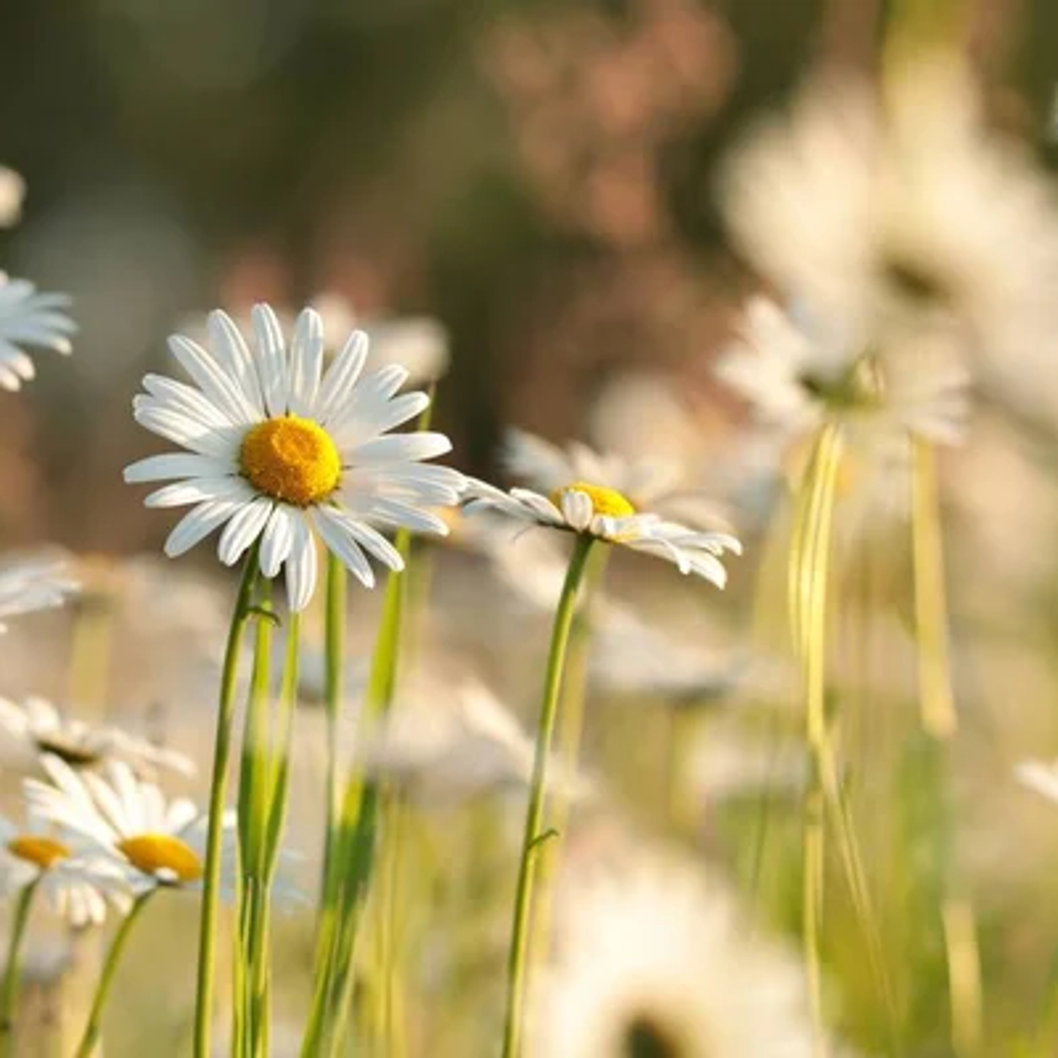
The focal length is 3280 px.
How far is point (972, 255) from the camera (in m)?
0.47
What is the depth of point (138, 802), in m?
0.51
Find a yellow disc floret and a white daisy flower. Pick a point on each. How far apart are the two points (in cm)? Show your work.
Yellow disc floret: pixel (292, 461), depth ≈ 46.1 cm
White daisy flower: pixel (292, 453), depth ≈ 46.2 cm
Offset across the image ≈ 0.1 cm
Depth offset = 46.2 - 46.1 = 0.1 cm
Distance = √(offset across the image² + depth offset²) = √(0.1² + 0.1²) = 0.1 cm
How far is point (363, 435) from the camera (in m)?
0.47
